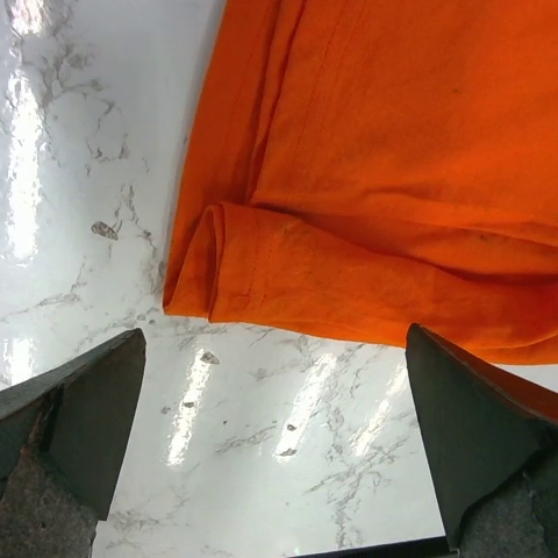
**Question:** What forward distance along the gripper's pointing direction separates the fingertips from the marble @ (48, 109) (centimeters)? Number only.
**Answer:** 5.8

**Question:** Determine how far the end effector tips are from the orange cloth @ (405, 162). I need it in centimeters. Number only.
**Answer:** 9.6

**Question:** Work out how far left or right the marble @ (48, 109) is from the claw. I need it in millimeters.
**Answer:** left 75

